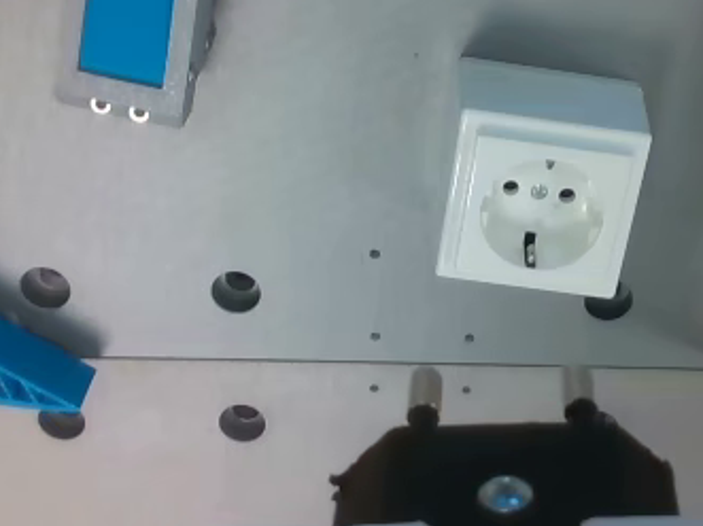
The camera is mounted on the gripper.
[INFO] depth at the white socket: 417 millimetres
[INFO] grey metal plate (x, y): 345,9
[INFO] camera range to the surface at 158,495: 535 millimetres
[INFO] sensor-to-surface at 275,221 distance: 470 millimetres
